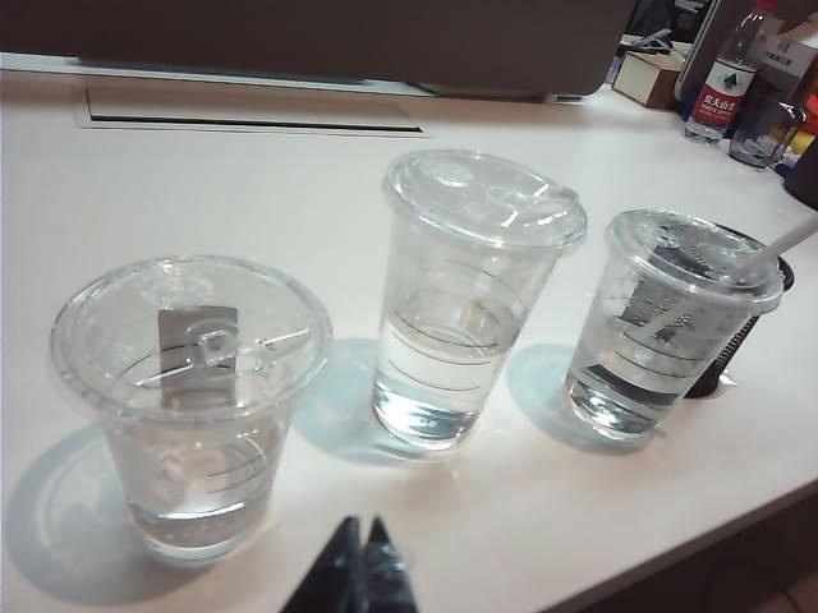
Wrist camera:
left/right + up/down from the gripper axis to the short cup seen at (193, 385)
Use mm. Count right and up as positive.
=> -73, -46
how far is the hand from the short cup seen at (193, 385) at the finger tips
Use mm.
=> 135
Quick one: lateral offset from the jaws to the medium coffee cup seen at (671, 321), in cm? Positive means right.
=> 14
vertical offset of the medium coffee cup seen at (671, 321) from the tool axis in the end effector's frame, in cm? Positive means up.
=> -7
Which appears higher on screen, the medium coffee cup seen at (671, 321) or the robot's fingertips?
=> the medium coffee cup seen at (671, 321)
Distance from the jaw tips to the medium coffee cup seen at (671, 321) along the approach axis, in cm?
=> 20
